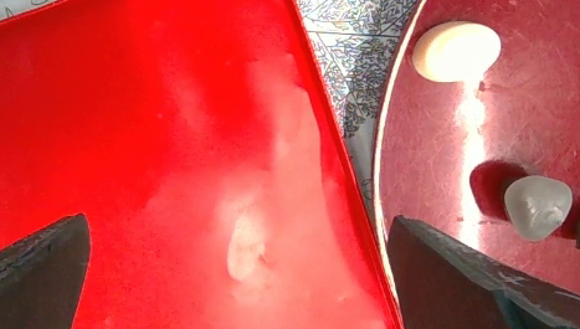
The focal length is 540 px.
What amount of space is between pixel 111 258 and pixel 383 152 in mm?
138

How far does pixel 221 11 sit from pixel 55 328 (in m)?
0.154

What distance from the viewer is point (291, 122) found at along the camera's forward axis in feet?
0.816

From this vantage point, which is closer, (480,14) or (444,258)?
(444,258)

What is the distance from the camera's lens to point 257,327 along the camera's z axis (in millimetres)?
269

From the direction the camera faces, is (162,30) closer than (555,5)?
Yes

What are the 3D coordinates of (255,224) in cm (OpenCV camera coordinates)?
(-1.7, 2.9, 25.6)

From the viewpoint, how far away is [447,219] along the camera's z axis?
276mm

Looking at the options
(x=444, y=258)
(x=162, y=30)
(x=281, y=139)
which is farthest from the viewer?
(x=281, y=139)

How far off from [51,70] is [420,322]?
179mm

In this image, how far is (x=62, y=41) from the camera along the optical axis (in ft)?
0.716

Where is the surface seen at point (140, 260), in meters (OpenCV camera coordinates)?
(-0.071, 0.045, 0.248)

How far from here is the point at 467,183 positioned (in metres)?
0.273

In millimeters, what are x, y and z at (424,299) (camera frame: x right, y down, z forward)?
(30, 31, 125)

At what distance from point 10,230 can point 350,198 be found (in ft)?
0.523

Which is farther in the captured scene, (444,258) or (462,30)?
(462,30)

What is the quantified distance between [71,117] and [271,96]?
8.9cm

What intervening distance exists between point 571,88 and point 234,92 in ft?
0.550

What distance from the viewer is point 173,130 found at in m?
0.237

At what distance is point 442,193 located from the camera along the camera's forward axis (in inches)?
10.69

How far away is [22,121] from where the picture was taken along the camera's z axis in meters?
0.222

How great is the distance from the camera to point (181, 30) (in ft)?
0.749

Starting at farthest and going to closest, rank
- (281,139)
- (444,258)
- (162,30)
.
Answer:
(281,139) → (162,30) → (444,258)
